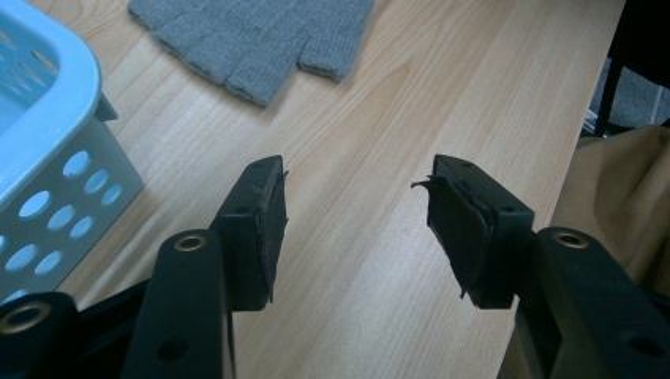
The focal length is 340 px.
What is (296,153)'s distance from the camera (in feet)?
0.575

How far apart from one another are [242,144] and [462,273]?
123mm

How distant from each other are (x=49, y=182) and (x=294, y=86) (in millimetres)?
125

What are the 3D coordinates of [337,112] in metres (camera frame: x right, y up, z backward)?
(0.002, 0.042, -0.190)

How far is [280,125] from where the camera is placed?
0.587 feet

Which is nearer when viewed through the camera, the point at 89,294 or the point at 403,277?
the point at 89,294

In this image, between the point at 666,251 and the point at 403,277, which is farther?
the point at 666,251

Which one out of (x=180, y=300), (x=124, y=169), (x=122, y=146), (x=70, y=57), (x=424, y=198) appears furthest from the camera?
(x=424, y=198)

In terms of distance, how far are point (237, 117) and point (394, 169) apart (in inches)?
3.40

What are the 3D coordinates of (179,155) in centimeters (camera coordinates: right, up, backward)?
(-7.3, 1.6, -16.1)

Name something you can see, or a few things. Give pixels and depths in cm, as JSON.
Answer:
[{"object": "tan sleeve", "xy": [624, 196], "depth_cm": 21.9}, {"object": "light-blue plastic basket", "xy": [48, 101], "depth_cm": 7.4}]

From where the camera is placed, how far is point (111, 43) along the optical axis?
174 mm

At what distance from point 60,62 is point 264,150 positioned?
3.87 inches

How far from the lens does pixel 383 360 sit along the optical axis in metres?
0.150

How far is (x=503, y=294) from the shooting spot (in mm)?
80

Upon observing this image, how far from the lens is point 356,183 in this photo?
17.7 cm

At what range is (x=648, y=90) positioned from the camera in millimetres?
1121

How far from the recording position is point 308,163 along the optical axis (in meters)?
0.175
